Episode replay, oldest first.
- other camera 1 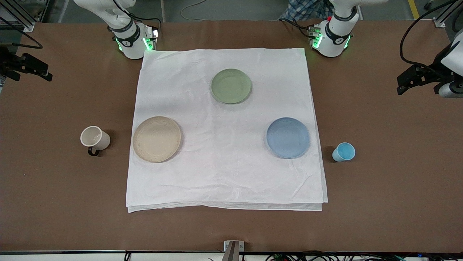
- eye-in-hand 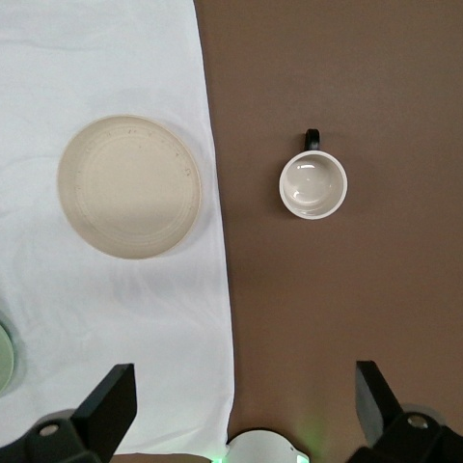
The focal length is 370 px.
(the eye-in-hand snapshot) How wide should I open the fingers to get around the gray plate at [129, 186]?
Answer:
About 225 mm
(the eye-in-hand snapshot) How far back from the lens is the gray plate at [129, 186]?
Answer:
About 593 mm
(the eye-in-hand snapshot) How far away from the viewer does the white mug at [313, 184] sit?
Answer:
About 595 mm
